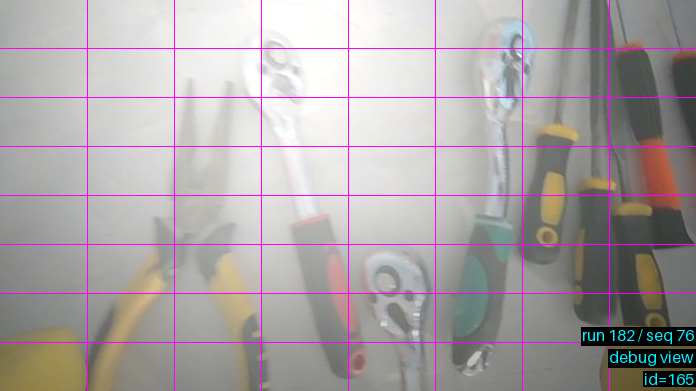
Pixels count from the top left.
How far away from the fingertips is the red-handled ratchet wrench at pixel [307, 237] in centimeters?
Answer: about 12.1 centimetres
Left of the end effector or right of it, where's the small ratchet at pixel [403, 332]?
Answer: right
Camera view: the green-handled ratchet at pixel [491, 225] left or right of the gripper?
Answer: right
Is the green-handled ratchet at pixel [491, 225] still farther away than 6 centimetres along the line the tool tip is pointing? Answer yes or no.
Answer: yes
